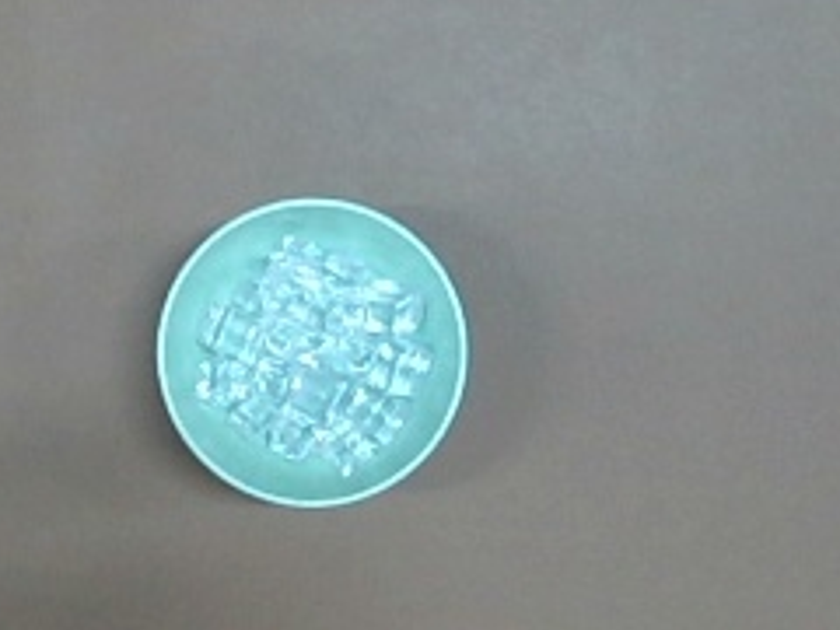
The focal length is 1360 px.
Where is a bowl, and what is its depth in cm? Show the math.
Pixel: (320, 351)
Endpoints: (155, 355), (470, 355)
Span in the image = 470 - 155 = 315 px
Physical span ≈ 13.9 cm
Distance = focal length * physical span / span in the image = 1360 * 13.9 / 315 = 60.0 cm
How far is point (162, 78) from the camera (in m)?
0.63
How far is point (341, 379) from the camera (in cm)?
61.7
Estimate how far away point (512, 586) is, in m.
0.65
